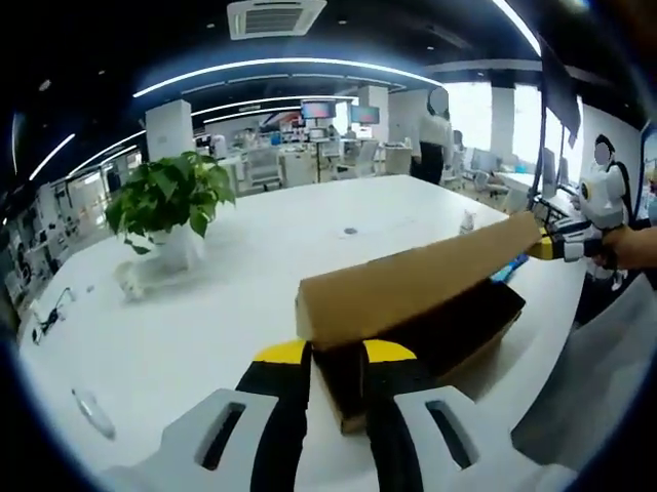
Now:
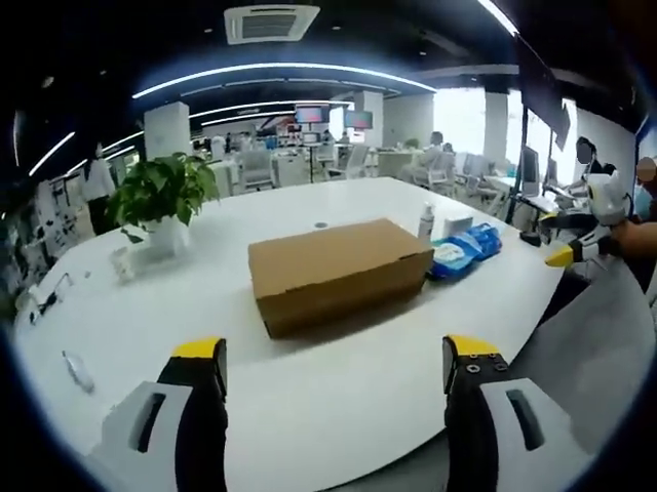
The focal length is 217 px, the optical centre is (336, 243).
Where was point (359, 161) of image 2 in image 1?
[369, 157]
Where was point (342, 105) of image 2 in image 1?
[346, 100]
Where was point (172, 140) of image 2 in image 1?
[175, 139]
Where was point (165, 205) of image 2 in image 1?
[175, 213]
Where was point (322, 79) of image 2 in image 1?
[328, 74]
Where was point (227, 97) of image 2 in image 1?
[230, 94]
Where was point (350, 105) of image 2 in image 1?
[354, 99]
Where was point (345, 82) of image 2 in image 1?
[351, 77]
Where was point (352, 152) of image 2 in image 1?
[361, 147]
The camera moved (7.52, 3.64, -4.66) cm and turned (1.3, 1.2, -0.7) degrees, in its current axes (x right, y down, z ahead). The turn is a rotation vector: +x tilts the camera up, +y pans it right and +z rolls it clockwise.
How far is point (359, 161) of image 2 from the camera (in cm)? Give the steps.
Same point in image 1: (369, 157)
Lens distortion: small
With the camera's turn undone = (369, 157) rotated by (-1.3, -1.2, 0.7) degrees = (365, 163)
Parallax in x = 365 - 359 = 6 px, too small to triangulate
Depth by eye ≈ 270.7 cm
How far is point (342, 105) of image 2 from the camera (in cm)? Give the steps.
Same point in image 1: (346, 100)
Lens distortion: too large to triangulate
Depth by eye ≈ 590.2 cm
